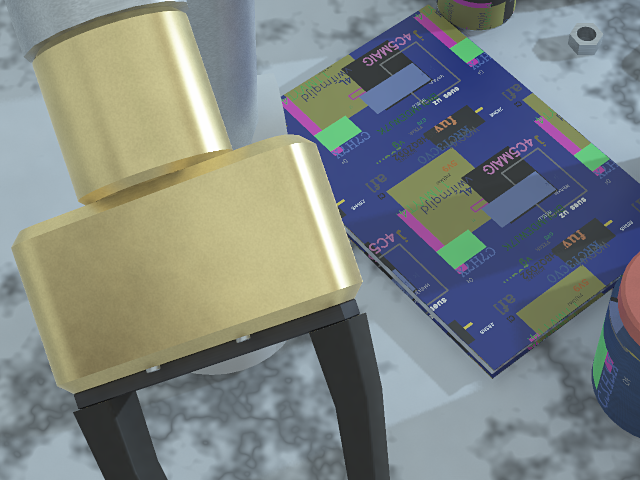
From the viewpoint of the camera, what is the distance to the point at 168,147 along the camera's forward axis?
1.784 feet

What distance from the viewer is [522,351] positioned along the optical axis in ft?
3.10

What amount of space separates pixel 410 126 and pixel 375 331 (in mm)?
148

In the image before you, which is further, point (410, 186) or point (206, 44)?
point (410, 186)

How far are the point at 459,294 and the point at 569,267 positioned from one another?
2.71 inches

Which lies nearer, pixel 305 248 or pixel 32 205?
pixel 305 248

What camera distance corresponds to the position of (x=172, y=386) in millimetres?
931

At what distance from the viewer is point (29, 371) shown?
0.94 metres

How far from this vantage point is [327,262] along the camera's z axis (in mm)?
539

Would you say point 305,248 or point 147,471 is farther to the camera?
point 147,471

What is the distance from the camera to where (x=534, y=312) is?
3.111ft

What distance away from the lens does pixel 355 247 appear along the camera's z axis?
38.85 inches

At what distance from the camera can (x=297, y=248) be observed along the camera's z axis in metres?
0.54

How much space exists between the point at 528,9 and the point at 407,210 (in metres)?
0.20

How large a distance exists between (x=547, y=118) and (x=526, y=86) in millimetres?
38

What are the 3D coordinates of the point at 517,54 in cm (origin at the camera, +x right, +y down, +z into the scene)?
(13.0, -12.2, 107.6)

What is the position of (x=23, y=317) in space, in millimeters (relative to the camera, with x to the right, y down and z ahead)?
(-174, 45, 958)
